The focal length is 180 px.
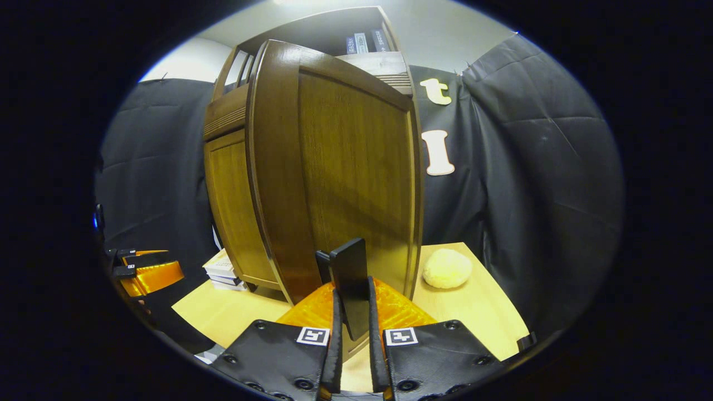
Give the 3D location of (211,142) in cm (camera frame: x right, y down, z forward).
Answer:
(-40.8, -19.6, 34.3)

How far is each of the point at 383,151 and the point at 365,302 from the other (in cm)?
20.6

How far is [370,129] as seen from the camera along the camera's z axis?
8.09 inches

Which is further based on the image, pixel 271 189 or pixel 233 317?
pixel 233 317

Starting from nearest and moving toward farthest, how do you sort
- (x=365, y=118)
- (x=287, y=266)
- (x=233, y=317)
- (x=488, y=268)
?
(x=287, y=266) → (x=365, y=118) → (x=233, y=317) → (x=488, y=268)

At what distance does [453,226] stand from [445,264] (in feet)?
2.024

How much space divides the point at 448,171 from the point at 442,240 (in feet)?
1.638

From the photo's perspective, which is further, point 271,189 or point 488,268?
point 488,268

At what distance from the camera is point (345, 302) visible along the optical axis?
11.2 cm

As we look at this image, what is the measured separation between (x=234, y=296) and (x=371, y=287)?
708mm

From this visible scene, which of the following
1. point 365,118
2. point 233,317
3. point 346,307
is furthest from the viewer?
point 233,317

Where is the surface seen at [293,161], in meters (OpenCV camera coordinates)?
(-0.052, -0.040, 0.135)

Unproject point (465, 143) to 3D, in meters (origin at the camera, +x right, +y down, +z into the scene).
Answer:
(0.668, -0.431, 0.898)

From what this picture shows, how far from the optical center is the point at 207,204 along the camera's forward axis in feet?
2.812

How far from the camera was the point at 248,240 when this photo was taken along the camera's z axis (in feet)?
1.371

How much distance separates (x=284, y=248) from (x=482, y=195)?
1100 mm

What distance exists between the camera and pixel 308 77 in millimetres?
123

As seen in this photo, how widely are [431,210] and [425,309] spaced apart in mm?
717

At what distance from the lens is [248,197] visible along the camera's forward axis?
373 mm

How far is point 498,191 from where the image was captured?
74.5 centimetres

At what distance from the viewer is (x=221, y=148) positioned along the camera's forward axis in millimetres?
345

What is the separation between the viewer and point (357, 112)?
18.2cm

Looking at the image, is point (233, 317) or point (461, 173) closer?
point (233, 317)
